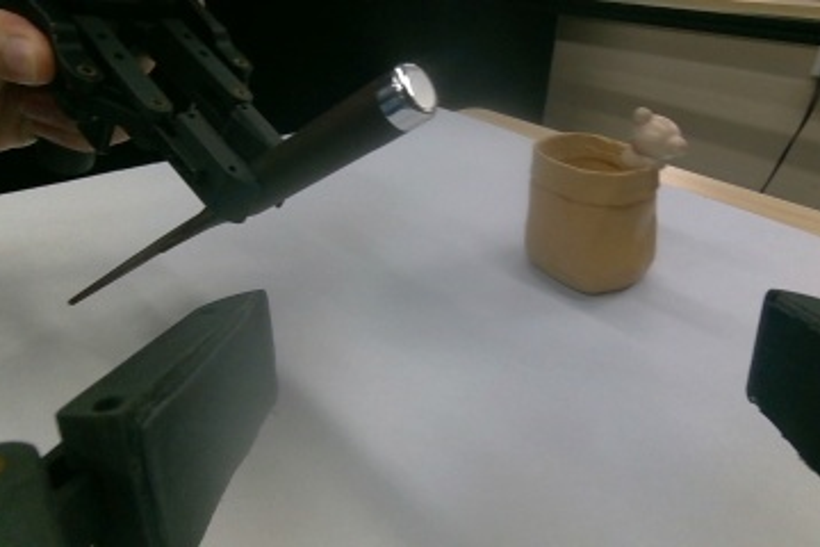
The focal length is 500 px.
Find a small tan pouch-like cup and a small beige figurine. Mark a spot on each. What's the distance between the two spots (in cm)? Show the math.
Small tan pouch-like cup: pixel (588, 240), depth ≈ 28.7 cm
Small beige figurine: pixel (657, 142), depth ≈ 27.1 cm
Gap in the image plane ≈ 6.3 cm
Depth gap = 28.7 - 27.1 = 1.6 cm
Straight-line distance = √(gap in the image plane² + depth gap²) = √(6.3² + 1.6²) = 6.5 cm
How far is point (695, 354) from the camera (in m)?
0.26
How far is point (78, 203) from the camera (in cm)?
40.8
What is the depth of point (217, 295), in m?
0.30
